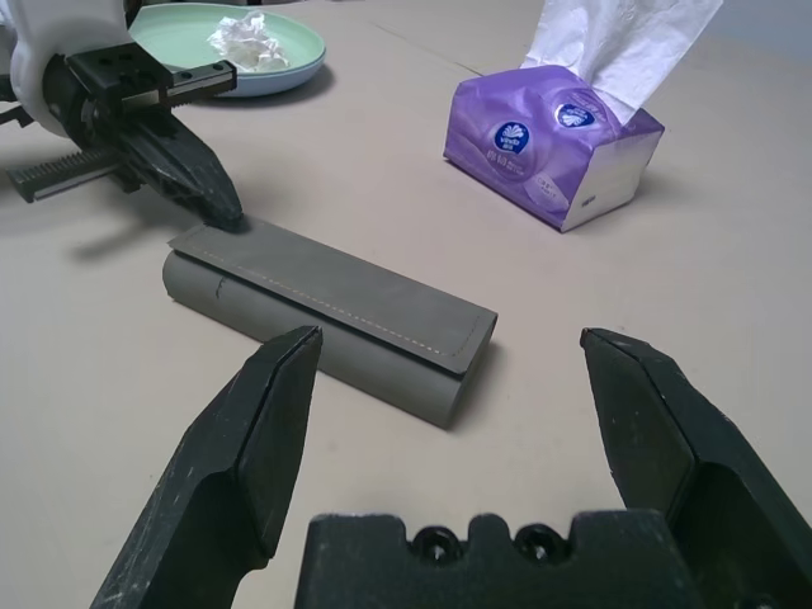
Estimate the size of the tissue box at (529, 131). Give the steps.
True size ≈ 15.3 cm
Edges: (455, 92), (636, 189)
Size in the image = √((636 − 455)² + (189 − 92)²) = 205 px
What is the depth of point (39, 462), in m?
0.177
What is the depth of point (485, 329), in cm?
21.7
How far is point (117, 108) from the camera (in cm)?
23.7
